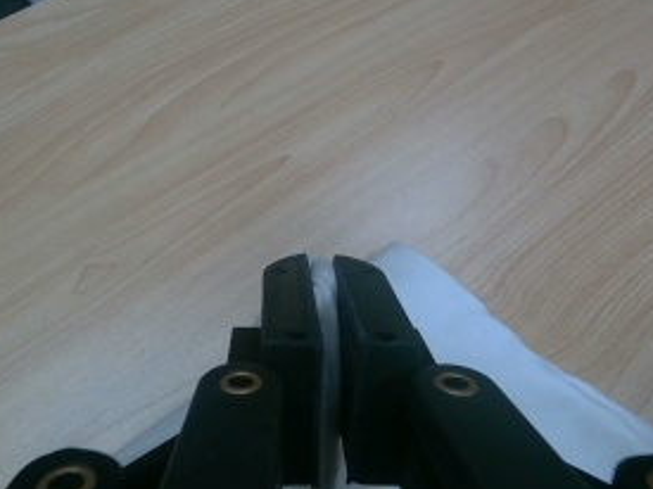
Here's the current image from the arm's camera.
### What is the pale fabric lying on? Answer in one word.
Table

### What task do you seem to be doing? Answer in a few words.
Picking up or folding a cloth

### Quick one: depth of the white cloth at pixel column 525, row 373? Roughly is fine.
about 19cm

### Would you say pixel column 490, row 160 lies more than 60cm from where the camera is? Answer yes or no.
no

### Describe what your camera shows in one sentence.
My black gripper is closed on a pale white or light-blue cloth lying on a light wood-grain table.

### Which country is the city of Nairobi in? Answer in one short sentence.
Nairobi is in Kenya.

